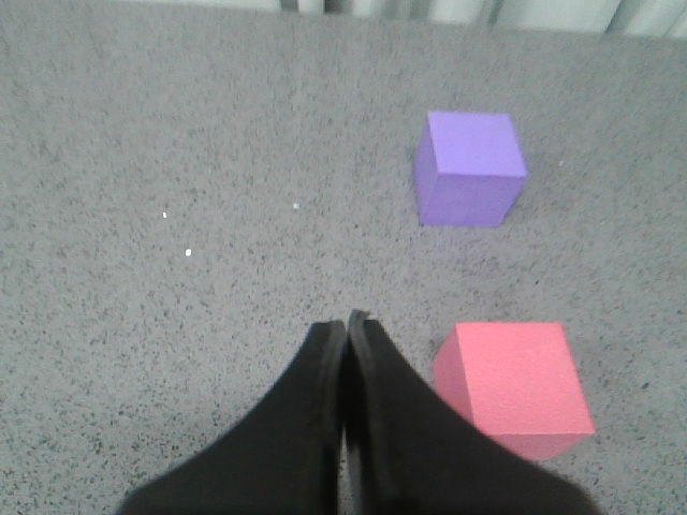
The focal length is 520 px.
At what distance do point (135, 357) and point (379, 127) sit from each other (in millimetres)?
266

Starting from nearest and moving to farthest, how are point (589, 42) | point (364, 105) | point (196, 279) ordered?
1. point (196, 279)
2. point (364, 105)
3. point (589, 42)

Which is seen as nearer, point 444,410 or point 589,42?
point 444,410

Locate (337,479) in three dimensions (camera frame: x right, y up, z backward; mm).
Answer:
(-1, -39, -84)

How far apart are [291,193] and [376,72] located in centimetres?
17.2

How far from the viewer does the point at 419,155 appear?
407 millimetres

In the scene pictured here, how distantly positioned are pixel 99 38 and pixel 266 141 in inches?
8.05

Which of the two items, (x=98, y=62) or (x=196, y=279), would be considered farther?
(x=98, y=62)

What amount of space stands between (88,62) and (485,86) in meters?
0.363

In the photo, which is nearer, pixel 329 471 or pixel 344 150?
pixel 329 471

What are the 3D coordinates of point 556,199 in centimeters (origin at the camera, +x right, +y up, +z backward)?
(17.0, 2.8, -42.4)

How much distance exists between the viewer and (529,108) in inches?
19.16

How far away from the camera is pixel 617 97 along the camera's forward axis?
509mm

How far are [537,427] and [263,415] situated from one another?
21.8 cm

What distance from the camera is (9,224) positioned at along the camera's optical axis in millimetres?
367

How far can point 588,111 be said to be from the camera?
492mm

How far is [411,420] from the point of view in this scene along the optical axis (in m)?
0.077

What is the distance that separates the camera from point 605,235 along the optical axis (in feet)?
1.332

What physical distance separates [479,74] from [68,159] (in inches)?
14.59

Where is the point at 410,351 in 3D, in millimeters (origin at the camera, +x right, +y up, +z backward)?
(42, -75, -336)

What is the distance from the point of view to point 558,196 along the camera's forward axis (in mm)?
426

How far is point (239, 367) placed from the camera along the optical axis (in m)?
0.321

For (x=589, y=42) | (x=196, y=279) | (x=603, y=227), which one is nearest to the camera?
(x=196, y=279)
